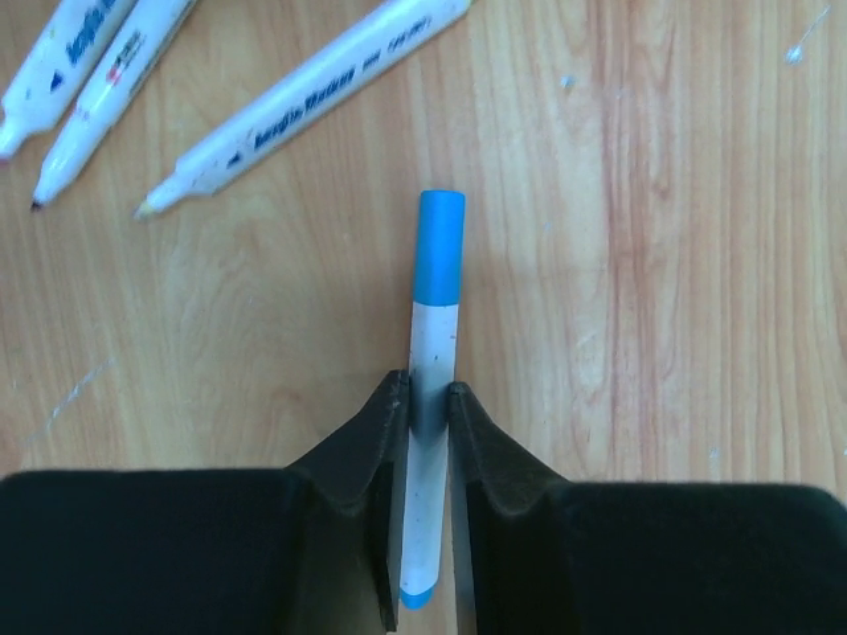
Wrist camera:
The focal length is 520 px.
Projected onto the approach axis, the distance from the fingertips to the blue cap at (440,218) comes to 0.025 m.
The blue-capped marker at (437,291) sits 0.137 m from the camera.
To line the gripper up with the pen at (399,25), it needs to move 0.009 m to the left.
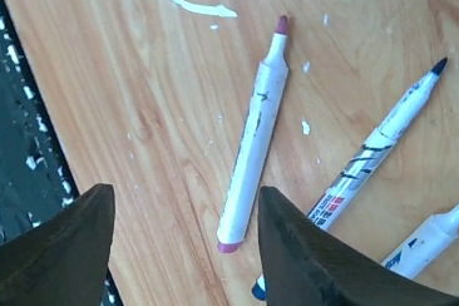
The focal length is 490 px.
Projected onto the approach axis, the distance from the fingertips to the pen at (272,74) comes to 0.071 m.
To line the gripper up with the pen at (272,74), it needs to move 0.035 m to the right.
